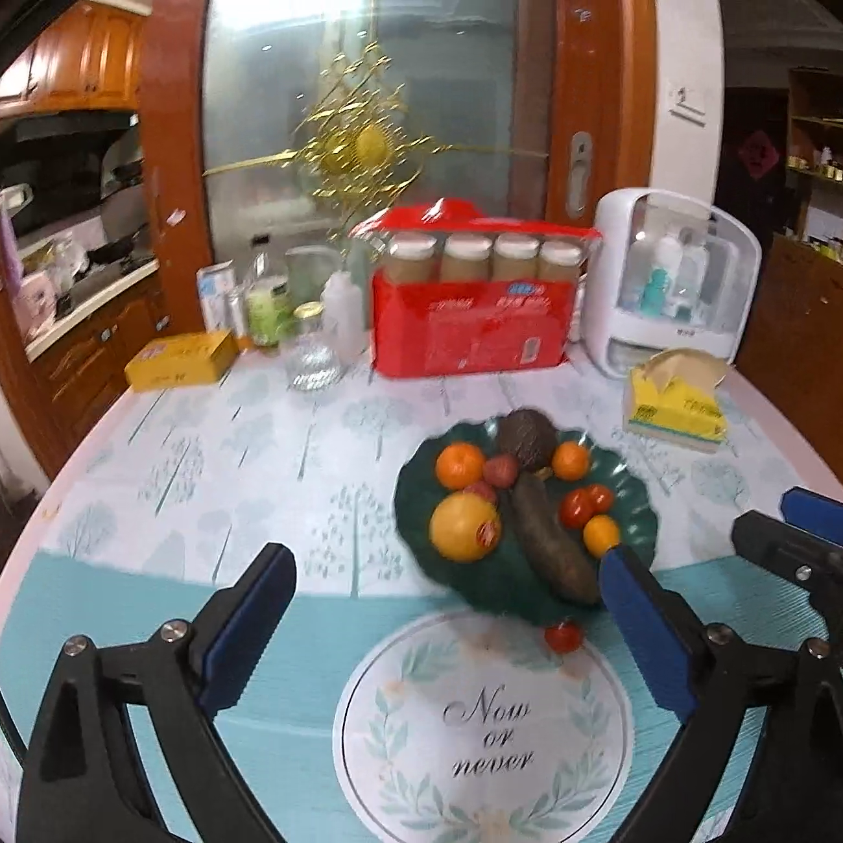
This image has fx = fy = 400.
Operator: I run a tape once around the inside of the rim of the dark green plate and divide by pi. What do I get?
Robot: About 22.5 cm.
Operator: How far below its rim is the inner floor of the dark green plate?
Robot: About 1.9 cm.
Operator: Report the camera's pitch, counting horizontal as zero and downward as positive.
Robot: About 36°.
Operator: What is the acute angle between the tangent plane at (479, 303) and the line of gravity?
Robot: About 6°.
